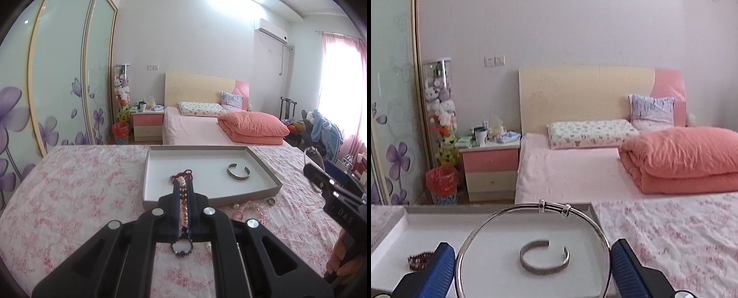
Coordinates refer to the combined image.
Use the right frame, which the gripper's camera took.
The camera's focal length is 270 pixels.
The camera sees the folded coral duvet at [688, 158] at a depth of 1.1 m.
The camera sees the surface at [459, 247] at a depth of 0.4 m.
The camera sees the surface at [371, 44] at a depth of 1.4 m.
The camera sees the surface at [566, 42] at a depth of 2.2 m.
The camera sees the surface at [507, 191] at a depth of 2.1 m.
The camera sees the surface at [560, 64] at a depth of 2.2 m.
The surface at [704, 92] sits 2.4 m from the camera.
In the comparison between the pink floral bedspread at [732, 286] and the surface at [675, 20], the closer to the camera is the pink floral bedspread at [732, 286].
